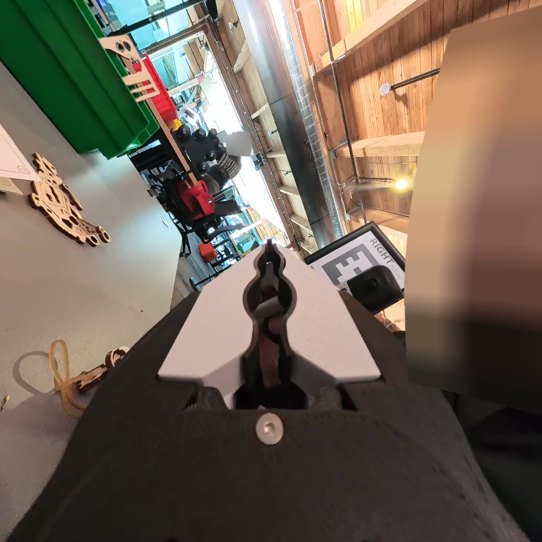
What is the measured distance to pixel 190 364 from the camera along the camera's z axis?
6.6 centimetres

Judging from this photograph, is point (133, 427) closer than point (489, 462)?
Yes

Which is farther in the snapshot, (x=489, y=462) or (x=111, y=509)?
(x=489, y=462)

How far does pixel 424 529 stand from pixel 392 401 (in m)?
0.023

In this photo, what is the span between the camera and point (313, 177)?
172.06 inches

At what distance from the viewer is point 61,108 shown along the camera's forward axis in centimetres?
27.5

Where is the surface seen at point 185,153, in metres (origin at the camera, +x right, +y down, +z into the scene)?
(-0.597, -0.820, 1.590)

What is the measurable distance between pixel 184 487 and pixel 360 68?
4412 mm

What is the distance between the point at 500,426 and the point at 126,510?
343 mm

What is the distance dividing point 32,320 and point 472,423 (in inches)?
16.01

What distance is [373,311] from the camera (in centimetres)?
25.1

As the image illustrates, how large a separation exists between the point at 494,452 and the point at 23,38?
24.99 inches

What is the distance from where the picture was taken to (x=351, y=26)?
2996 millimetres

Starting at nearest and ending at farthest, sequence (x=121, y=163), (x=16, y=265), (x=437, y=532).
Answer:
(x=437, y=532), (x=16, y=265), (x=121, y=163)

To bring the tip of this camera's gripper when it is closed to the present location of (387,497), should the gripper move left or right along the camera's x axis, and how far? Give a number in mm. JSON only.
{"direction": "right", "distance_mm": 20}

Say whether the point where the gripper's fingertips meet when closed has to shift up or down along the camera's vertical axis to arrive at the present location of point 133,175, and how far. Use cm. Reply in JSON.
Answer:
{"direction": "up", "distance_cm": 19.3}

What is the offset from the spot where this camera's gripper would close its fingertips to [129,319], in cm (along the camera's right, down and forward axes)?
(-13.8, 6.3, 7.0)

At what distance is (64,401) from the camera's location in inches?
5.00

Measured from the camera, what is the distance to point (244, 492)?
4.1cm

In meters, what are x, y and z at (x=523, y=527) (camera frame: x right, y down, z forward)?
(0.188, 0.191, 0.169)

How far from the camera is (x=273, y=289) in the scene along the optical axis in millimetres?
218

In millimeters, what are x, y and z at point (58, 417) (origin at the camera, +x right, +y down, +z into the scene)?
(-114, 78, 122)

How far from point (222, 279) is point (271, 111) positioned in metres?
4.580

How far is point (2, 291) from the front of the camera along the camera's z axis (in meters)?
0.128

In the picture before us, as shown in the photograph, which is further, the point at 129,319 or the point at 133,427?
the point at 129,319

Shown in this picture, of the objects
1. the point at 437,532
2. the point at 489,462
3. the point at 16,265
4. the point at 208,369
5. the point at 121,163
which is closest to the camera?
the point at 437,532

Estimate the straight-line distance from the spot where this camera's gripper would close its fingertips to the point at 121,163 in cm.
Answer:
47.8
